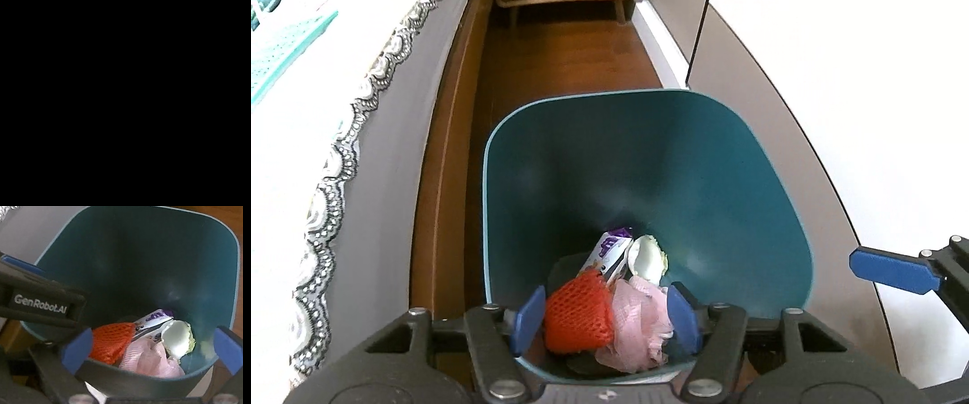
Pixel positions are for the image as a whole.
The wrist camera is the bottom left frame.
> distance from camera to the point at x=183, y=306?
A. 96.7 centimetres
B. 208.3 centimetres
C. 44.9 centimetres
C
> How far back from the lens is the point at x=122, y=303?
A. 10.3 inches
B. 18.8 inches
B
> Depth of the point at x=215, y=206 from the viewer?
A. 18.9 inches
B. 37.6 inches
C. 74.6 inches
B
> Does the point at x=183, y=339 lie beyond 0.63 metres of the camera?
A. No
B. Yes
A
